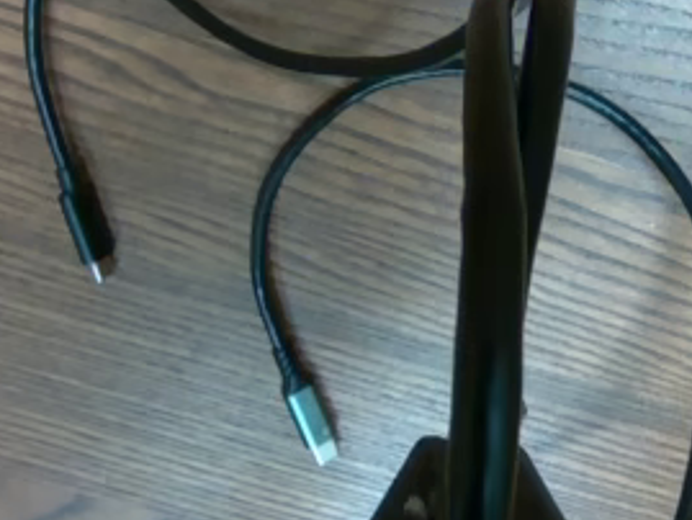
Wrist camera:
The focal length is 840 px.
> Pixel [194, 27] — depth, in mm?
The camera is 248 millimeters from pixel [194, 27].
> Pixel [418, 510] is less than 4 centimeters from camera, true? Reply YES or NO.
NO
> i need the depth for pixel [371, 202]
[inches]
10 inches or so.
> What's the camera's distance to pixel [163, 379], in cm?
It's roughly 29 centimeters from the lens.
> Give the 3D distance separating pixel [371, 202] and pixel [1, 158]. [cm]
Estimated: 11 centimeters.
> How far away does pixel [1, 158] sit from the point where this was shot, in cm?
I'd say 27 centimeters.
